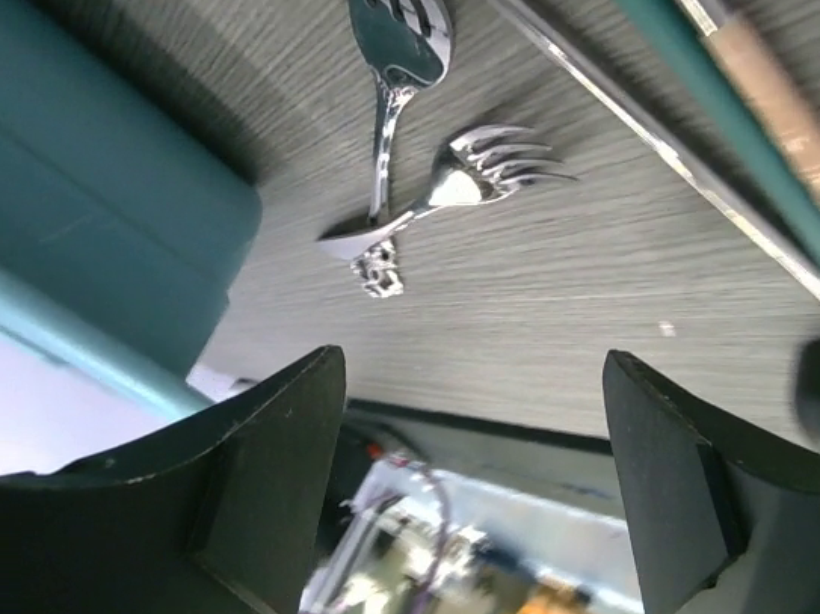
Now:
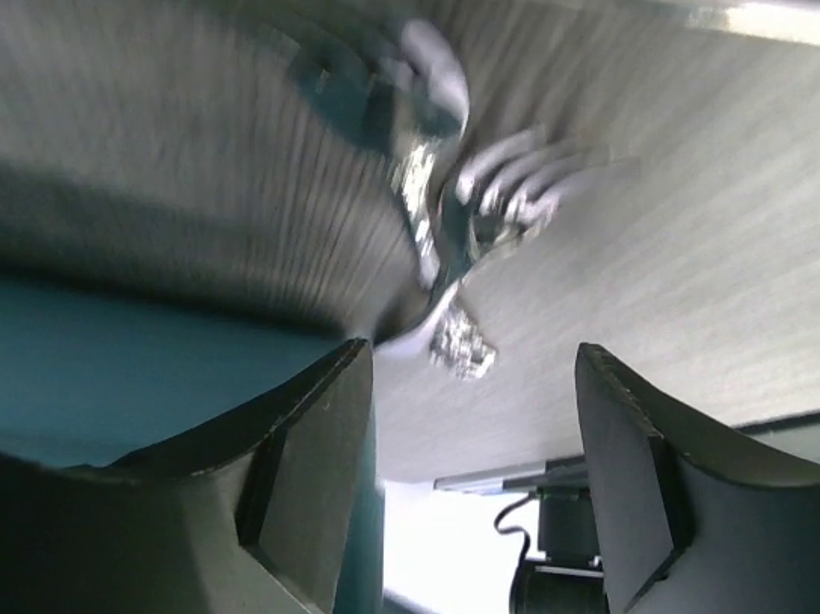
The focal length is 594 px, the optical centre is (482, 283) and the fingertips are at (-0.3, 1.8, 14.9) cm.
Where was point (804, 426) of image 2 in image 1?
[559, 445]
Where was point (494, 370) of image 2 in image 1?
[395, 296]
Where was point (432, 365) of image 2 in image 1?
[350, 270]
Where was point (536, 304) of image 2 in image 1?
[444, 251]
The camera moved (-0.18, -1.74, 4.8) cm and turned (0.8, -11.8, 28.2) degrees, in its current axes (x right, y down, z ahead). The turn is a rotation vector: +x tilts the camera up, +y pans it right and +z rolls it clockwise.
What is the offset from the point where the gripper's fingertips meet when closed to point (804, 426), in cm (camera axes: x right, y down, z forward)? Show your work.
Same point in image 1: (559, 445)
Lens distortion: small
With the camera's turn undone = (559, 445) rotated by (-0.8, 11.8, -28.2) degrees = (760, 374)
Shift in y = 374 - 426 = -52 px
Pixels from centre = 374 - 283 = 91 px
Depth = (focal length · move down - pixels from centre · move ahead) / shift = (594 · (-1.74) - 91 · 4.8) / (-52) = (-1033.56 - 436.8) / (-52) = -1470.36 / (-52) = 28.3 cm
Right of the camera ≈ 15.5 cm
Down from the camera ≈ 6.9 cm
From the fingertips = (right, down, depth) - fingertips = (15.5, 6.9, 28.3) - (-0.3, 1.8, 14.9) = (15.8, 5.1, 13.4) cm
If I closed now, would that point be between the fingertips? no
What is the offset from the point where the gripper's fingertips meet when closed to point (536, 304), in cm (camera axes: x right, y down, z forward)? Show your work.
Same point in image 1: (444, 251)
Lens distortion: small
With the camera's turn undone = (444, 251) rotated by (-0.8, 11.8, -28.2) degrees = (553, 251)
Shift in y = 251 - 304 = -53 px
Pixels from centre = 251 - 283 = -32 px
Depth = (focal length · move down - pixels from centre · move ahead) / shift = (594 · (-1.74) - (-32) · 4.8) / (-53) = (-1033.56 - (-153.6)) / (-53) = -879.96 / (-53) = 16.6 cm
Right of the camera = (x - centre x) · depth / focal length = (536 - 482) · 16.6 / 594 = 1.5 cm
Down from the camera = (y - centre y) · depth / focal length = (304 - 283) · 16.6 / 594 = 0.6 cm
From the fingertips = (right, down, depth) - fingertips = (1.5, 0.6, 16.6) - (-0.3, 1.8, 14.9) = (1.8, -1.2, 1.7) cm
If I closed now, would that point be between the fingertips? no
